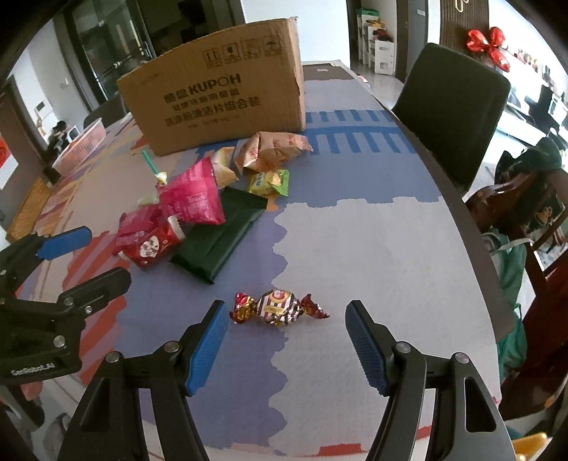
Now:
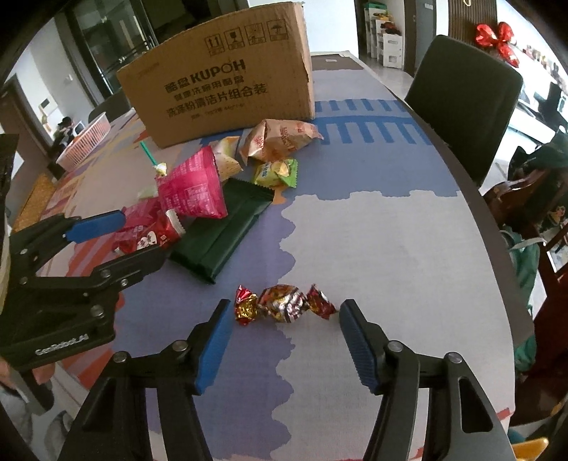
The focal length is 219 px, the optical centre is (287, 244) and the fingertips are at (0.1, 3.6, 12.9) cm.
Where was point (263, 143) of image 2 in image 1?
[257, 154]
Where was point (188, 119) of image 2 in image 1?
[185, 129]
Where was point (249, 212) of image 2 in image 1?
[245, 219]
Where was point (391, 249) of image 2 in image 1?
[377, 252]
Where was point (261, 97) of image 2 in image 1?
[255, 110]
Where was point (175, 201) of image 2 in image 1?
[176, 208]
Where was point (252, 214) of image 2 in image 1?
[247, 220]
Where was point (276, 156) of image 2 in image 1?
[269, 166]
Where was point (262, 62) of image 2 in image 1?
[257, 76]
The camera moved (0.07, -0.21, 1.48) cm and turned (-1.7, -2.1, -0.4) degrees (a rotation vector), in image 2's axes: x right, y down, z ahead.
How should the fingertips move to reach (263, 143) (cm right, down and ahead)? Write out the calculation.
Match in image 1: (257, 154)
Lens distortion: small
Without the rotation = (257, 154) rotated by (1.7, 2.1, 0.4) degrees = (265, 147)
Parallax in y = 147 - 143 = 4 px, too small to triangulate
Estimated depth: about 17.5 cm
Right of the camera: about -2.0 cm
Down from the camera: about -8.8 cm
Offset = (right, down, depth) - fingertips = (-2.0, -8.8, 17.5) - (0.1, 3.6, 12.9) = (-2.1, -12.4, 4.6) cm
If I closed now, would that point be between the fingertips? no
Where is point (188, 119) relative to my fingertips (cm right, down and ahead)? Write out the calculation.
Match in image 1: (185, 129)
Lens distortion: too large to triangulate
Estimated depth: about 22.5 cm
Right of the camera: about -12.6 cm
Down from the camera: about -15.8 cm
Offset = (right, down, depth) - fingertips = (-12.6, -15.8, 22.5) - (0.1, 3.6, 12.9) = (-12.7, -19.4, 9.6) cm
If I closed now, would that point be between the fingertips? no
